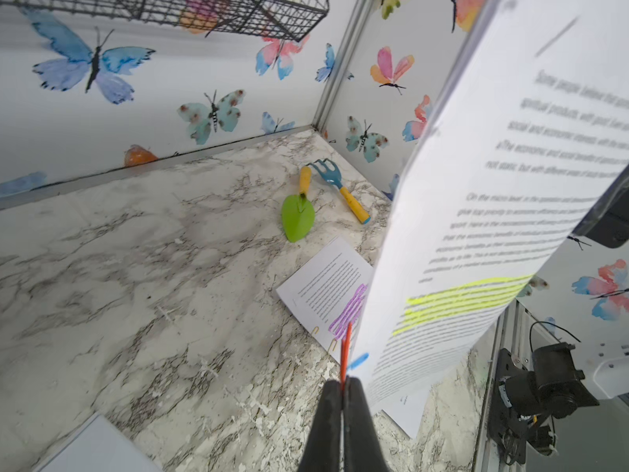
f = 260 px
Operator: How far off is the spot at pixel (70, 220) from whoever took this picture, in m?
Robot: 0.392
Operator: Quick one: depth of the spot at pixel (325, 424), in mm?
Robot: 69
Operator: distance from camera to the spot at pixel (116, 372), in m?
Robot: 0.311
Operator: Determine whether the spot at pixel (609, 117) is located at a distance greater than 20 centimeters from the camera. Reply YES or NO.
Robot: NO
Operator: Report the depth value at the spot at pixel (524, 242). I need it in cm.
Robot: 12.1
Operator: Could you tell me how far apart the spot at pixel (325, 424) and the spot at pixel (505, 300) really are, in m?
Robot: 0.158
